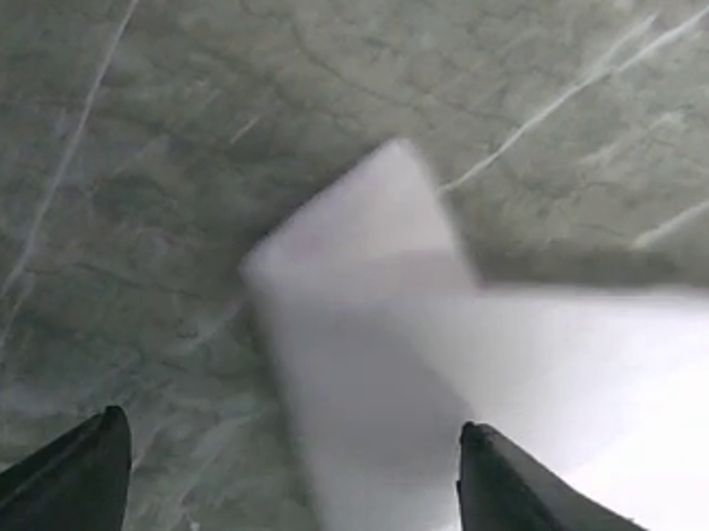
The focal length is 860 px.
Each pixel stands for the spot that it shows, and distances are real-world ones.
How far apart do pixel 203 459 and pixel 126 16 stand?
3.44 inches

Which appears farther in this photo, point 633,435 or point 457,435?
point 633,435

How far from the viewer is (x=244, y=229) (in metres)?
0.15

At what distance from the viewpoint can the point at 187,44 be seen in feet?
0.45

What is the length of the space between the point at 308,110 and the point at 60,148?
4.2 cm

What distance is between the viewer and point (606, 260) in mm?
195

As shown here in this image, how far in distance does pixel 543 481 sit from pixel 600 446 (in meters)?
0.11

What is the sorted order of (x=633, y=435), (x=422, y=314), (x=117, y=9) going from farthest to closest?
(x=633, y=435), (x=422, y=314), (x=117, y=9)

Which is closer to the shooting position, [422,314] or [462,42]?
[462,42]

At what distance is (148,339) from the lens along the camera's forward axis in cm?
15.6

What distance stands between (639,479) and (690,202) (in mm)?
78

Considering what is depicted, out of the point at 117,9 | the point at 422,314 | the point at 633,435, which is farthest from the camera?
the point at 633,435

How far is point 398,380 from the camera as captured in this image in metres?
0.18

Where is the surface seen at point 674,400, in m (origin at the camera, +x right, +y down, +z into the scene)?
(0.083, 0.035, 0.224)

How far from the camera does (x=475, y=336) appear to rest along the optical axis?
188 millimetres

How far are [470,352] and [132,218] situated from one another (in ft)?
0.27

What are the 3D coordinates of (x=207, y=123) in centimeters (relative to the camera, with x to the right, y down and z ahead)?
(-2.5, -2.3, 14.5)

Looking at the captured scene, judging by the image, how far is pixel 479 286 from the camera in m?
0.18

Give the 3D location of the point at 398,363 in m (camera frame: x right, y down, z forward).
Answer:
(0.009, 0.021, 0.182)

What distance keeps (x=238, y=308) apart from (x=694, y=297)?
4.62 inches

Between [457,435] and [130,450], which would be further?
[457,435]

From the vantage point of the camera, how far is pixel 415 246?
0.17m

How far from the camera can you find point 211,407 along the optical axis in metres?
0.17
